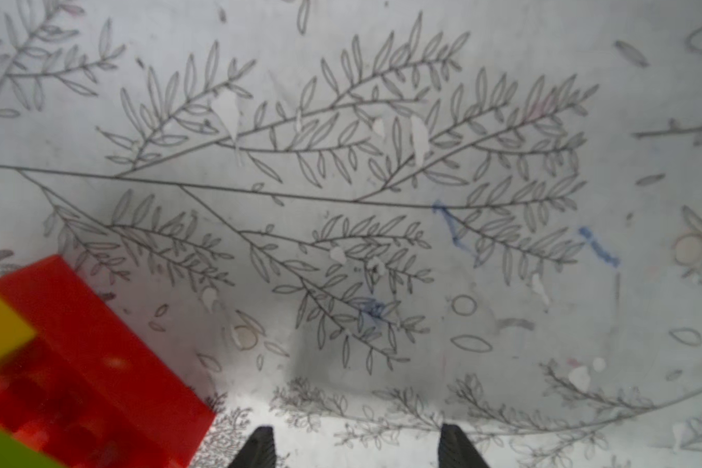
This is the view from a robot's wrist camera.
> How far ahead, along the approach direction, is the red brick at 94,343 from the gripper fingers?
0.9 centimetres
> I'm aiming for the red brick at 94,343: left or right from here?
left
